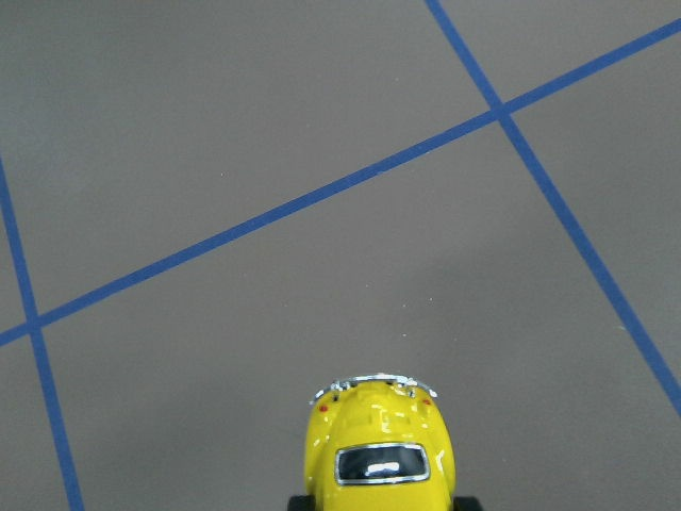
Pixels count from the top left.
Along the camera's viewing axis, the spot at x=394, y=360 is 336 millimeters out.
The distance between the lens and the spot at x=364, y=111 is 393 millimeters.
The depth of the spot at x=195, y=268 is 371 millimeters.
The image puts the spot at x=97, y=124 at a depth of 422 millimeters.
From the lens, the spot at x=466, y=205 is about 359 millimeters away.
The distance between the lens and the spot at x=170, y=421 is 342 millimeters.
